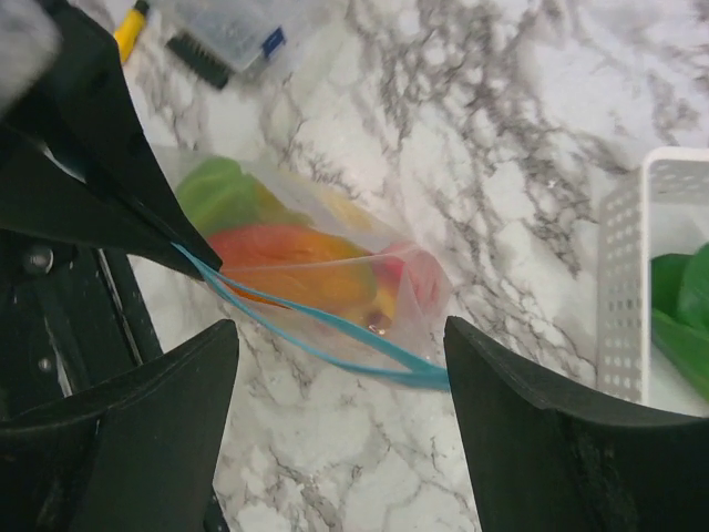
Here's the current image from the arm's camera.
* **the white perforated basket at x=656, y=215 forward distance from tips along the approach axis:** 20.9 centimeters
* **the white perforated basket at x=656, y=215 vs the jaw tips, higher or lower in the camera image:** higher
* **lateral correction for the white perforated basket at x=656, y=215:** right by 28.3 centimeters
